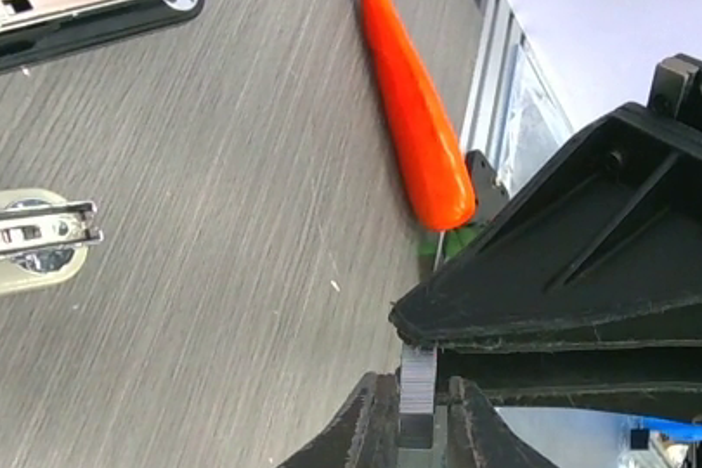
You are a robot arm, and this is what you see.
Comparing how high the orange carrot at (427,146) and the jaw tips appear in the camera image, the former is higher.
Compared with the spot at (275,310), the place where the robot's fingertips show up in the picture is lower.
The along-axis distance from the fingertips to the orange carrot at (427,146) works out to 30 cm.
